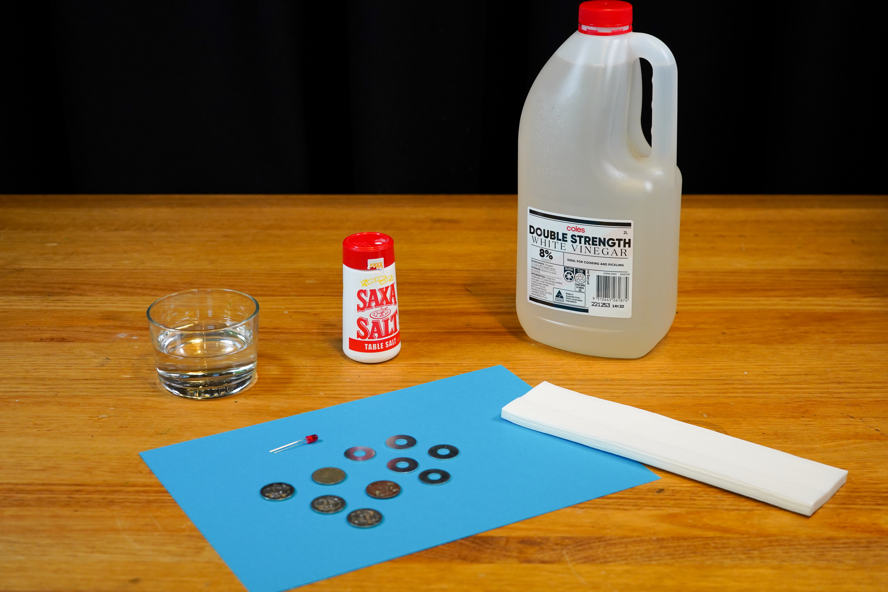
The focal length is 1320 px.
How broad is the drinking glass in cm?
8.3
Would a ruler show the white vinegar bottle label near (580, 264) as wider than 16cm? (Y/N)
N
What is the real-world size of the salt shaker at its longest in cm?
10.2
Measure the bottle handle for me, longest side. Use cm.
10.5
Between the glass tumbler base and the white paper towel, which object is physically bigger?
white paper towel
